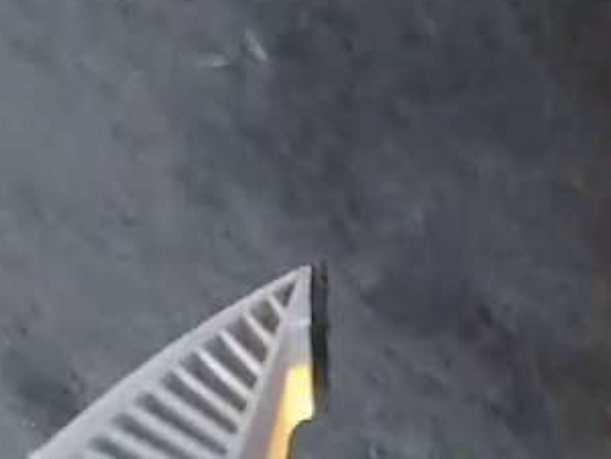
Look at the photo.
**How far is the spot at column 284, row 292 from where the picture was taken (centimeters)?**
11.9 cm.

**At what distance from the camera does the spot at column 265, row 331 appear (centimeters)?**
11.3 cm.

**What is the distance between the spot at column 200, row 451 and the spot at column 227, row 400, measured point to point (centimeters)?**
0.8 cm.

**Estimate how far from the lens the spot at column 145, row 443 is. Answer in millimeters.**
97 mm.

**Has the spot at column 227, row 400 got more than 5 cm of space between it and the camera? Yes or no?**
Yes.

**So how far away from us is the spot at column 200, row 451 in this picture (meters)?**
0.096 m.

